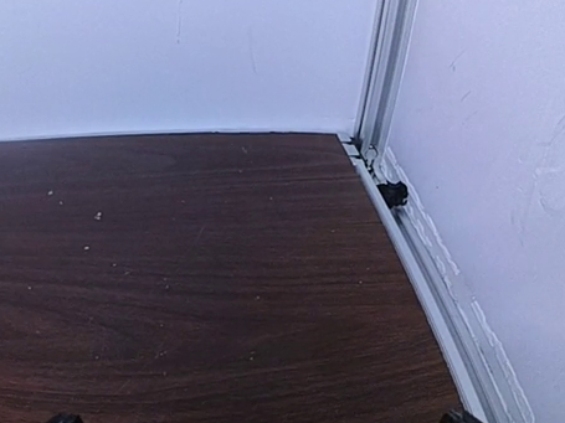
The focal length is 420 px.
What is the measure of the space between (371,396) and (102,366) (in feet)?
0.476

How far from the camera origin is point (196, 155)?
0.377 metres

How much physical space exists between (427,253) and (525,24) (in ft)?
0.699

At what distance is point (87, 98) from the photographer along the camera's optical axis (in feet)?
1.320

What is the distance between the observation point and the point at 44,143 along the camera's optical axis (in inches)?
14.77

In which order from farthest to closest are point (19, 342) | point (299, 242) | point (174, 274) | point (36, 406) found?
point (299, 242) > point (174, 274) > point (19, 342) > point (36, 406)

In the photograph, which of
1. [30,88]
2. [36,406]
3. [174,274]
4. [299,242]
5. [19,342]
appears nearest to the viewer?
[36,406]

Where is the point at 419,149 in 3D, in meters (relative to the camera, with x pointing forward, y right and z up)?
(0.391, 0.132, 0.060)

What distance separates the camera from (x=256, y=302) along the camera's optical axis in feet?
0.822

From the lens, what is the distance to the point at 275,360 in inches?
8.62

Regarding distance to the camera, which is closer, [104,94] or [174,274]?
[174,274]

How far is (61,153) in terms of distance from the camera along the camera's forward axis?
0.362 meters

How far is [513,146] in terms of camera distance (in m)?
0.256

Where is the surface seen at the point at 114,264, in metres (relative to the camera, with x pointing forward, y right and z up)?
(0.261, -0.110, -0.035)

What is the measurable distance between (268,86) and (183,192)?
167 millimetres

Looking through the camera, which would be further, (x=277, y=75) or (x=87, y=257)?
(x=277, y=75)

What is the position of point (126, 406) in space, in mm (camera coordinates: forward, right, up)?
(185, -77, -98)

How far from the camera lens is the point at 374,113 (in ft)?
1.467

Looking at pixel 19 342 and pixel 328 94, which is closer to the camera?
pixel 19 342

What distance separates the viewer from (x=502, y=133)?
267mm

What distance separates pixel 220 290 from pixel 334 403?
9.9 cm

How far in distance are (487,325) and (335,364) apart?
0.455 ft

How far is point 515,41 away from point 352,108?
0.760ft
